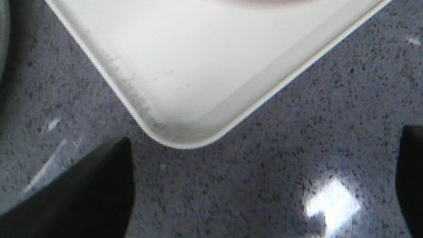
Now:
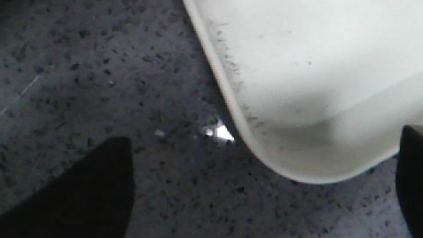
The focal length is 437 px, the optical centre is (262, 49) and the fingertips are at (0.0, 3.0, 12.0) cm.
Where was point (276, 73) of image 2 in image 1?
[169, 97]
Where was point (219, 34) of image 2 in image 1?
[129, 85]
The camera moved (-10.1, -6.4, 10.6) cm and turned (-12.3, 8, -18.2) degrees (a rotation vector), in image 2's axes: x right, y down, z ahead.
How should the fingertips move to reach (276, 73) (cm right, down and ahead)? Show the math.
Match in image 1: (169, 97)
Lens distortion: small
Without the rotation = (169, 97) rotated by (12.3, -8, 18.2) degrees = (107, -39)
Shift in x = 107 - 276 = -169 px
Pixels from centre = 107 - 262 = -155 px
Depth = (focal length * move right - pixels from centre * move ahead) / shift = (437 * (-10.1) - (-155) * 10.6) / (-169) = (-4413.7 - (-1643)) / (-169) = -2770.7 / (-169) = 16.4 cm
Right of the camera = (x - centre x) * depth / focal length = (276 - 262) * 16.4 / 437 = 0.5 cm
Down from the camera = (y - centre y) * depth / focal length = (73 - 49) * 16.4 / 437 = 0.9 cm
Offset = (right, down, depth) - fingertips = (0.5, 0.9, 16.4) - (0.0, 3.0, 12.0) = (0.5, -2.1, 4.4) cm
If I closed now, would that point be between the fingertips? no
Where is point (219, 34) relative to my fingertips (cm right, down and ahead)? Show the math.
Match in image 1: (129, 85)
Lens distortion: small
Without the rotation = (129, 85) rotated by (12.3, -8, 18.2) degrees = (67, -65)
Shift in x = 67 - 219 = -152 px
Pixels from centre = 67 - 262 = -195 px
Depth = (focal length * move right - pixels from centre * move ahead) / shift = (437 * (-10.1) - (-195) * 10.6) / (-152) = (-4413.7 - (-2067)) / (-152) = -2346.7 / (-152) = 15.4 cm
Right of the camera = (x - centre x) * depth / focal length = (219 - 262) * 15.4 / 437 = -1.5 cm
Down from the camera = (y - centre y) * depth / focal length = (34 - 49) * 15.4 / 437 = -0.5 cm
Offset = (right, down, depth) - fingertips = (-1.5, -0.5, 15.4) - (0.0, 3.0, 12.0) = (-1.5, -3.5, 3.4) cm
If I closed now, would that point be between the fingertips? no
